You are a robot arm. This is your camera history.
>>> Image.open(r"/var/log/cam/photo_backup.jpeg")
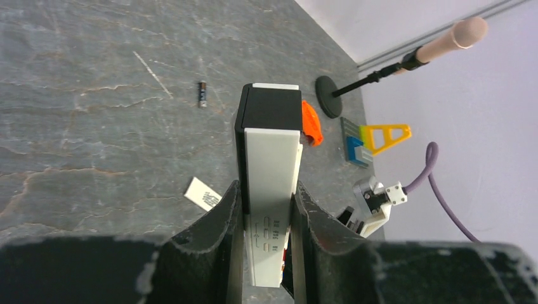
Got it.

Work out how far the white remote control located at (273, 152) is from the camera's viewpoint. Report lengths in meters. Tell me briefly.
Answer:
Roughly 0.096 meters.
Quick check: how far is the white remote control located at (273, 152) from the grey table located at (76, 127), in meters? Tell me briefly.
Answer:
Around 0.256 meters.
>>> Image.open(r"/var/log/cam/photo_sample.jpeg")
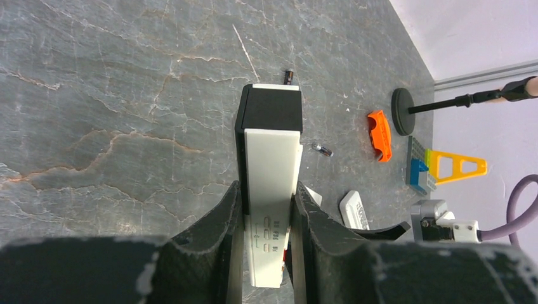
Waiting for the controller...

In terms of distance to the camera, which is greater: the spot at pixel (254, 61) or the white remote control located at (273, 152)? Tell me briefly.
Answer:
The spot at pixel (254, 61), by depth.
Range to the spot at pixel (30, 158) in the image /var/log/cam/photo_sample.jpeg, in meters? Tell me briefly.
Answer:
Roughly 0.179 meters.
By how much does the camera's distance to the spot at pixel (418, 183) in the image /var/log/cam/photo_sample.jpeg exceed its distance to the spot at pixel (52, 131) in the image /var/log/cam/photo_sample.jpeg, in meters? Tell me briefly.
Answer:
Around 0.454 meters, I think.
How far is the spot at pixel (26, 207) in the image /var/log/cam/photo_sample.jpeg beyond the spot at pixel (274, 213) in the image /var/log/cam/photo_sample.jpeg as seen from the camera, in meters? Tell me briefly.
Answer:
0.052 meters, approximately.
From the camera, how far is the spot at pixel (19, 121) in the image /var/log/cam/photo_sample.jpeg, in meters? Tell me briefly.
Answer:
Roughly 0.176 meters from the viewpoint.
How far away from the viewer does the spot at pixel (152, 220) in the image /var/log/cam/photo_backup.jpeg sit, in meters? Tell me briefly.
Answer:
About 0.299 meters.
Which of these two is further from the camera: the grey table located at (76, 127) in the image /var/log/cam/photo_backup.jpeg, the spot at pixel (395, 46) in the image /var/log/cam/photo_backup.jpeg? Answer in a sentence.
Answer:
I think the spot at pixel (395, 46) in the image /var/log/cam/photo_backup.jpeg.
